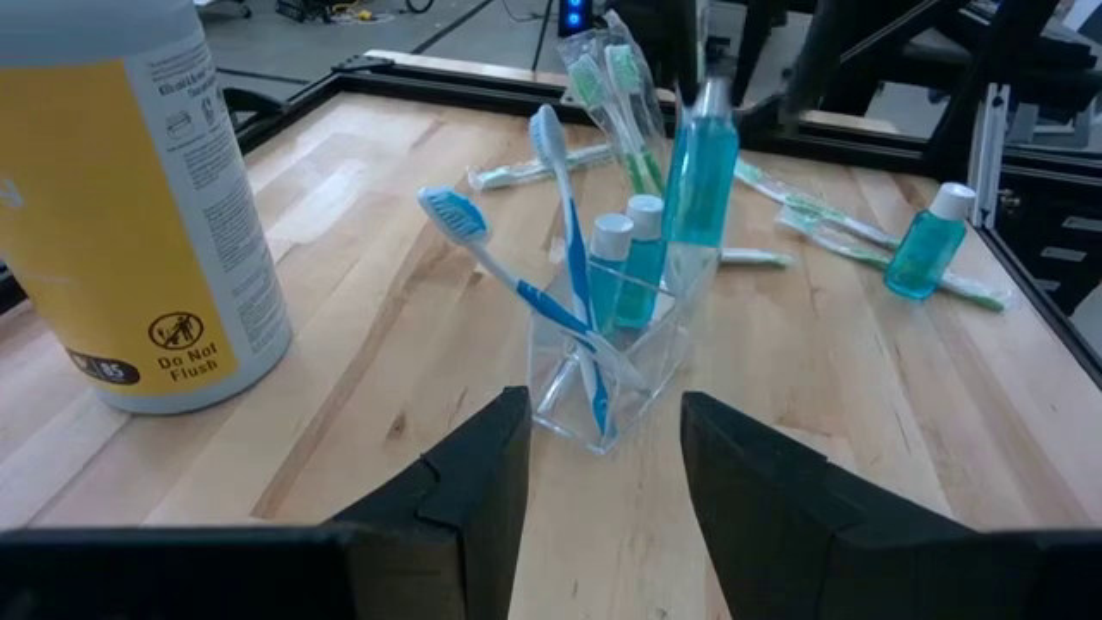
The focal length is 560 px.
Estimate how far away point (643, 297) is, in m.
0.350
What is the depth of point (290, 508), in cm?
27.1
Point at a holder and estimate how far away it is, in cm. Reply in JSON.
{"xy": [557, 402], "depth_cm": 33.6}
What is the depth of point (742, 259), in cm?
45.8
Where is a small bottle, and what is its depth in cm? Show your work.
Position in the image: (939, 229)
Edges: (903, 294), (961, 185)
Apparent size = √((961 - 903)² + (294 - 185)²) = 123 px
Physical size ≈ 9.1 cm
Distance from the camera = focal length × physical size / apparent size = 560 × 9.1 / 123 = 41.4 cm
